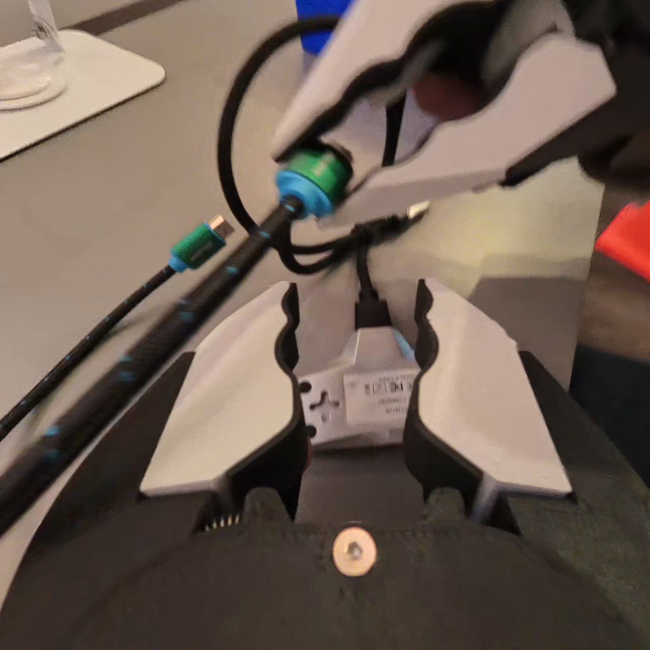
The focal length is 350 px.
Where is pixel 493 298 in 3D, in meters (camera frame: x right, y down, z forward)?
(0.120, -0.019, 0.230)

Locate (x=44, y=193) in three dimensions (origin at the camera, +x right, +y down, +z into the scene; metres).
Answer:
(-0.208, -0.101, 0.283)

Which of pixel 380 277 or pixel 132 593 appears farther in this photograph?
pixel 380 277

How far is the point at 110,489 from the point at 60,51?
0.501m

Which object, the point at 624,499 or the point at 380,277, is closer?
the point at 624,499

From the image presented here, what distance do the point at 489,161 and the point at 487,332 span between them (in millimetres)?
55

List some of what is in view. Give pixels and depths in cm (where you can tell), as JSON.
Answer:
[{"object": "black cable", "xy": [368, 305]}, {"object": "silver switch", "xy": [359, 403], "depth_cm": 17.5}]

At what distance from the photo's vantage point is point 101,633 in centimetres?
4.6

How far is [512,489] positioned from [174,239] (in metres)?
0.258

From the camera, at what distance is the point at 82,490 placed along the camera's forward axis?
66mm

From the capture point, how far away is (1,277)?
24.2 cm

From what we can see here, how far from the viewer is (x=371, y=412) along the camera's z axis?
0.173 m

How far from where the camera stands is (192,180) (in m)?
0.291

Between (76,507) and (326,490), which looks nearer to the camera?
(76,507)

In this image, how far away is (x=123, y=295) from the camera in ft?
0.770

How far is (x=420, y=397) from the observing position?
7.6 cm

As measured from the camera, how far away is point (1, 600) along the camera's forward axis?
15.8 centimetres

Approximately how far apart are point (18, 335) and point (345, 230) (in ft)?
0.693
